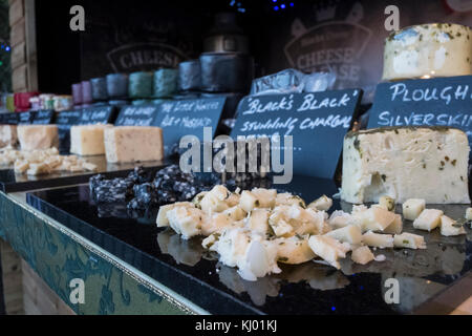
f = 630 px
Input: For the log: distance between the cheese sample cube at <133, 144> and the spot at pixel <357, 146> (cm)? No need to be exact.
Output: Straight line: 46 centimetres.
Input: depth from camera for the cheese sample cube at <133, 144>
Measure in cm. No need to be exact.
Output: 108 centimetres.
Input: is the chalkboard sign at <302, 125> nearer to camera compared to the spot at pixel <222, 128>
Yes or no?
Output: Yes.
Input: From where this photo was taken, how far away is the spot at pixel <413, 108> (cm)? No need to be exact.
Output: The camera is 84 centimetres from the spot at pixel <413, 108>.
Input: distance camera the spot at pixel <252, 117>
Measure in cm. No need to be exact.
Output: Close to 100 centimetres.
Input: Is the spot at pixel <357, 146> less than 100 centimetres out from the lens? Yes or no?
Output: Yes.
